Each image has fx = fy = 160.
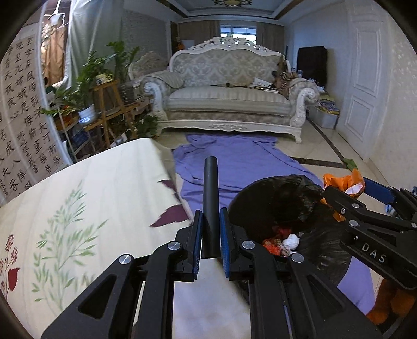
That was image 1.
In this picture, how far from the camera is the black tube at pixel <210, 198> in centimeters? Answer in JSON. {"estimate_cm": 13}
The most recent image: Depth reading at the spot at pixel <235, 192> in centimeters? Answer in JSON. {"estimate_cm": 105}
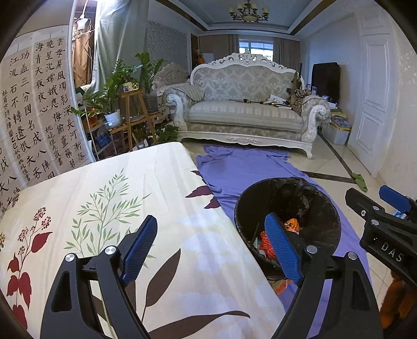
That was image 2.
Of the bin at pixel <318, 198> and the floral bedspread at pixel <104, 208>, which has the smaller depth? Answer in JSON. {"estimate": "floral bedspread"}
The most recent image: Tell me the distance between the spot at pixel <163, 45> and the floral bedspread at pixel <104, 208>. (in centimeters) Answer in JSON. {"estimate_cm": 397}
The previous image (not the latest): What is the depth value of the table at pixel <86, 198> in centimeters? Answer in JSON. {"estimate_cm": 21}
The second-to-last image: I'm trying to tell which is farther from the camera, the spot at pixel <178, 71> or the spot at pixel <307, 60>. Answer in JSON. {"estimate": "spot at pixel <307, 60>"}
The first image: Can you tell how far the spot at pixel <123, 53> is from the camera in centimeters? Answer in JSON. {"estimate_cm": 92}
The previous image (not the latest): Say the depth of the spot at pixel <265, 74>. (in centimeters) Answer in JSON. {"estimate_cm": 166}
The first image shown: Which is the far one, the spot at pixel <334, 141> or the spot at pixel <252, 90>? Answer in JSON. {"estimate": "spot at pixel <334, 141>"}
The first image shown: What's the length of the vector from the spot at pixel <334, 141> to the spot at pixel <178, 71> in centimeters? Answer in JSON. {"estimate_cm": 232}
